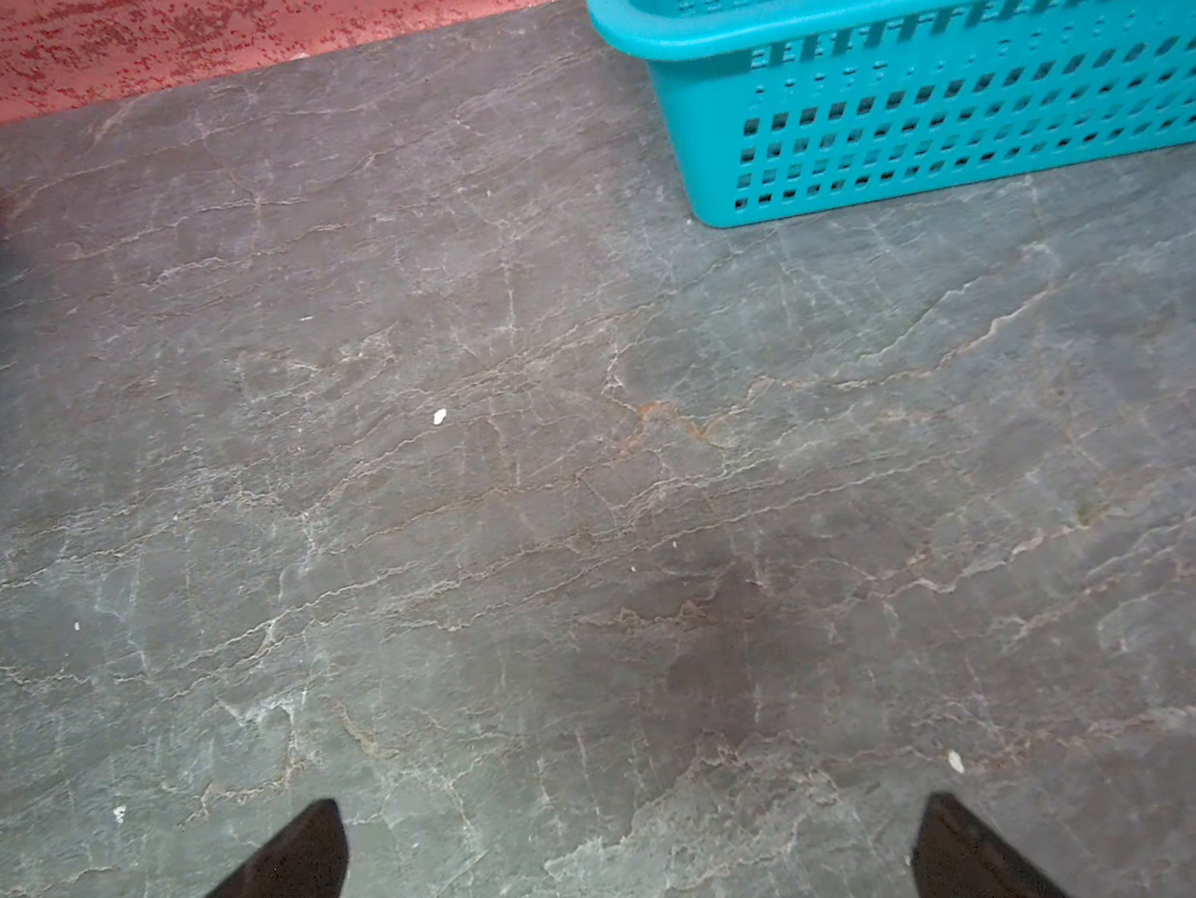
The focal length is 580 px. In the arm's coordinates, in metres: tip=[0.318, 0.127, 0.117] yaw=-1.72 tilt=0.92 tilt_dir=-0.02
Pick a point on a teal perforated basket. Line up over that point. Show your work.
Teal perforated basket: at (825, 102)
Where the gripper would land: (677, 823)
Error right in the image ≈ 0.066 m
Error up in the image ≈ 0.222 m
Image right, in the arm's axes = (cos(yaw), sin(yaw)) = (cos(-1.72), sin(-1.72)) = (-0.149, -0.989)
Image up, in the arm's axes = (-sin(yaw), cos(yaw)) = (0.989, -0.149)
Move = error right × image right + error up × image up = 0.066 × (-0.149, -0.989) + 0.222 × (0.989, -0.149) = (0.210, -0.098) m
Target = tip + move = (0.318, 0.127) + (0.210, -0.098) = (0.528, 0.029) m
Distance to move = √(0.210² + (-0.098)²) = 0.232 m
Lined up before the move (within 0.02 m)? 0.232 ≥ 0.02, so no
